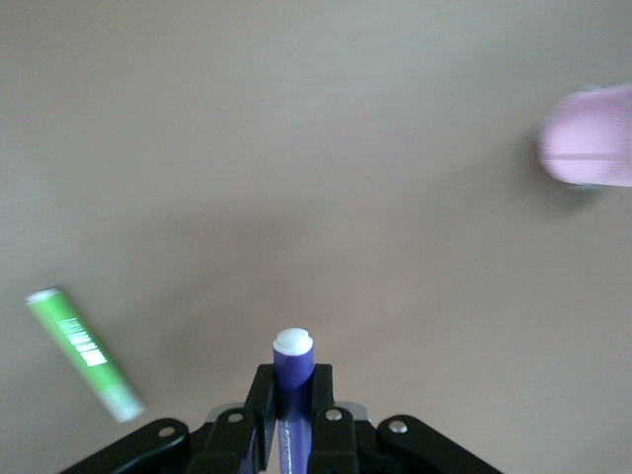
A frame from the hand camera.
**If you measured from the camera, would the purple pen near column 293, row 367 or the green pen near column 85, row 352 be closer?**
The purple pen

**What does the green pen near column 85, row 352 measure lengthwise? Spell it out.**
Fourteen centimetres

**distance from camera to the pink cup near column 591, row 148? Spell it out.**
Thirty centimetres

